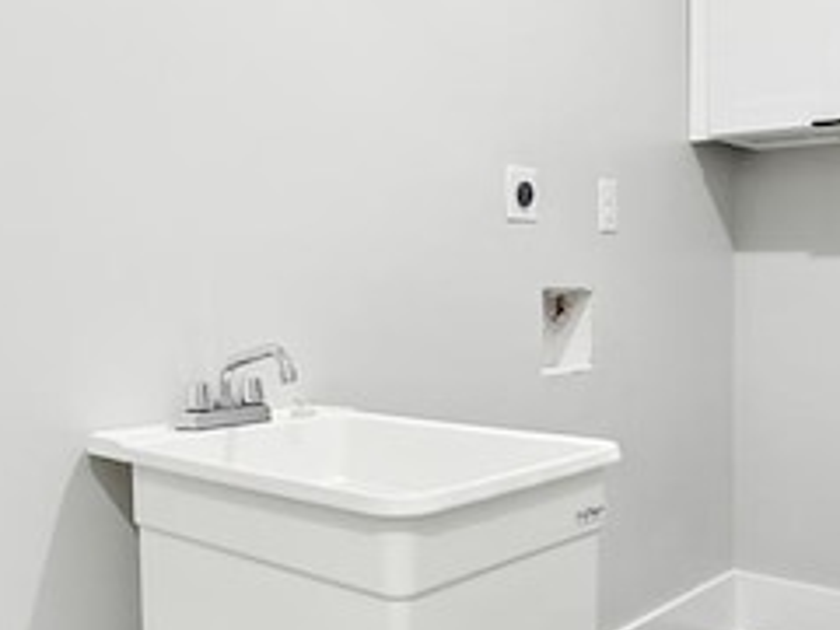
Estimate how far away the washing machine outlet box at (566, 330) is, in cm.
234.2
